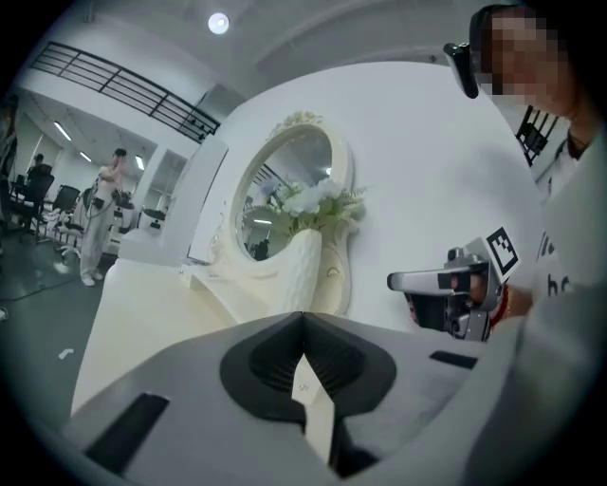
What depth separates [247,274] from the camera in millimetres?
447

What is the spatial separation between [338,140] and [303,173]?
0.172 metres

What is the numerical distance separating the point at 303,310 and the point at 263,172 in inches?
25.59

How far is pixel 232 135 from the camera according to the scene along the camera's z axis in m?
1.445

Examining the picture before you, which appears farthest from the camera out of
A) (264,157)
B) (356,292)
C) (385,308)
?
(264,157)

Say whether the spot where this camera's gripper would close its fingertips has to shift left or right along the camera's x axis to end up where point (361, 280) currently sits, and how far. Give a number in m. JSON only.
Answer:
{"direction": "right", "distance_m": 0.131}

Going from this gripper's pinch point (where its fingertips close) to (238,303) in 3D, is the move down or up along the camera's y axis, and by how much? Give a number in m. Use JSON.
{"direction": "down", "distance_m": 0.098}

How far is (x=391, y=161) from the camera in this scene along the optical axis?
0.351 meters

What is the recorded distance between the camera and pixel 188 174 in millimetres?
1042

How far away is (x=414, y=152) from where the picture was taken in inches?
12.42

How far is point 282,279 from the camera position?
233 mm

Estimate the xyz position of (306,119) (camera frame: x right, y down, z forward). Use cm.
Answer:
(1.2, -50.3, 47.9)

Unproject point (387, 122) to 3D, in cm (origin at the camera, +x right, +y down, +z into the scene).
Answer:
(29.9, -42.8, 38.1)

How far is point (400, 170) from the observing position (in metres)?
0.332

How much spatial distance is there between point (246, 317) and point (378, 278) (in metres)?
0.303

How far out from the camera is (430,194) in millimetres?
279

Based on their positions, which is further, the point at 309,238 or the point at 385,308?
the point at 385,308

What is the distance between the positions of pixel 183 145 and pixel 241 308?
3.815 meters

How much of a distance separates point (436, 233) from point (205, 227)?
52.86 inches

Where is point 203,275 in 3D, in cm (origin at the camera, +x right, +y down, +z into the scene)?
(-33.5, 11.2, 41.5)

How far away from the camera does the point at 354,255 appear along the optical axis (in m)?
0.348

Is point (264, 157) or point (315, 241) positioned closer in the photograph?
point (315, 241)

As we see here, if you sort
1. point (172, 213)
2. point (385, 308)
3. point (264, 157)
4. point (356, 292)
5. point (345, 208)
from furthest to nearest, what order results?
point (172, 213)
point (264, 157)
point (356, 292)
point (385, 308)
point (345, 208)

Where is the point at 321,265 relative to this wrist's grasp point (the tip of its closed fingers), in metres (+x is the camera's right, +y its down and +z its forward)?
(0.035, 0.001, 0.224)

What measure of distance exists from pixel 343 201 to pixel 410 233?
0.638 ft

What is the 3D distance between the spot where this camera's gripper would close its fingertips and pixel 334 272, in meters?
0.209

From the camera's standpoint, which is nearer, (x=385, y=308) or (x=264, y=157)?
(x=385, y=308)
